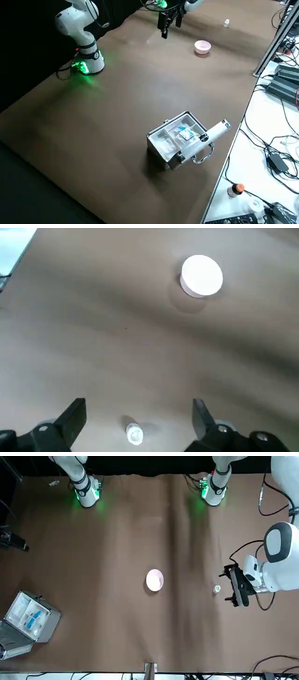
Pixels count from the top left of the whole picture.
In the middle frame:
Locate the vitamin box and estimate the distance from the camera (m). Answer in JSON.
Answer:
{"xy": [134, 433], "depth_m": 0.378}

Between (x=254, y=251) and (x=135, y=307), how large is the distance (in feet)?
1.503

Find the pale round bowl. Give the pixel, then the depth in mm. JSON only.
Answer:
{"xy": [200, 276], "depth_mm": 489}

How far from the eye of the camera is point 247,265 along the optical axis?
58.4cm

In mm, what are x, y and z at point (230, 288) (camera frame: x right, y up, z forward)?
(245, 168, 554)

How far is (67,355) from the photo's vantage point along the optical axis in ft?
1.381

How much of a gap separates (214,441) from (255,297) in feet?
1.963

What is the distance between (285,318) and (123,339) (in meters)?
0.526

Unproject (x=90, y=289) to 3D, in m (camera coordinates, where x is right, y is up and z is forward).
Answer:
(-0.151, 0.137, 0.460)

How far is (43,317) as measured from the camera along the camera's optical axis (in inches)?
16.68

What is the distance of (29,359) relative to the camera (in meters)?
0.402

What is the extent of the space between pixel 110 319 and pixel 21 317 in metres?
0.202

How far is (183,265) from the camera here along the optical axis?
1.583 ft

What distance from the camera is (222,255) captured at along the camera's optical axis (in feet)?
1.869

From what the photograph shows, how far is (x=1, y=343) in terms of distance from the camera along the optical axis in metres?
0.396

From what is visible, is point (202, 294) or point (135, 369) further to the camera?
point (202, 294)

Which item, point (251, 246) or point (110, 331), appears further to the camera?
point (251, 246)

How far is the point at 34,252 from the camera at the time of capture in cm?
44.5

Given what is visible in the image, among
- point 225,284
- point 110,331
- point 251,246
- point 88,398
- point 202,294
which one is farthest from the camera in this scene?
point 251,246
